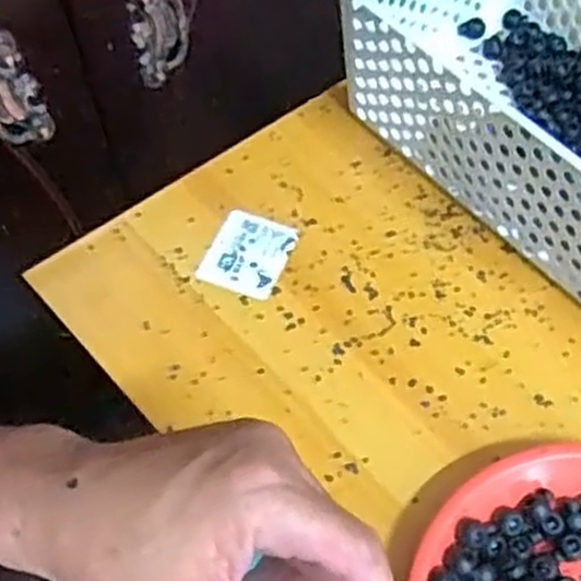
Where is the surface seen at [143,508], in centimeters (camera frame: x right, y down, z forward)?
(-4.9, 7.3, 26.6)

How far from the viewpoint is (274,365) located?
1.613 ft

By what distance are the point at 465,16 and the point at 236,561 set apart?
50.8 cm

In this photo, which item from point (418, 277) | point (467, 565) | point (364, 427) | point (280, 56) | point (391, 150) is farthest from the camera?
point (280, 56)

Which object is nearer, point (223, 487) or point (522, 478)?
point (223, 487)

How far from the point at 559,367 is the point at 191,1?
37.1 centimetres

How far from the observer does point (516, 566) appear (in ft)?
1.31

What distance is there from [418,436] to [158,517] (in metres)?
0.23

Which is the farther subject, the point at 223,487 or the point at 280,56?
the point at 280,56

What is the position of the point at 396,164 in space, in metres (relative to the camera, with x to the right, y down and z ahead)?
(0.075, -0.085, 0.576)

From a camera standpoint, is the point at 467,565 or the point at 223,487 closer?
the point at 223,487

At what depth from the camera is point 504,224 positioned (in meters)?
0.52

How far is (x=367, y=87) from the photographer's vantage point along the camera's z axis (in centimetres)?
56.0

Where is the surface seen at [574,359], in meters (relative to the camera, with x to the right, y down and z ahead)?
(0.178, 0.043, 0.488)

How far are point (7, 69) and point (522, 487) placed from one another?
416 mm

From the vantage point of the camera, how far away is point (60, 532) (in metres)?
0.27

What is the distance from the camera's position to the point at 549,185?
1.515 ft

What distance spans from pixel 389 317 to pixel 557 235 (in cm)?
11.3

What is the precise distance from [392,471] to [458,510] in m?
0.05

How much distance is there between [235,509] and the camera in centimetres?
25.7

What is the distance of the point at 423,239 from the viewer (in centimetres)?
54.4

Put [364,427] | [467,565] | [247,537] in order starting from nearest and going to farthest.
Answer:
[247,537], [467,565], [364,427]

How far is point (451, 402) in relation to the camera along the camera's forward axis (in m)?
0.47
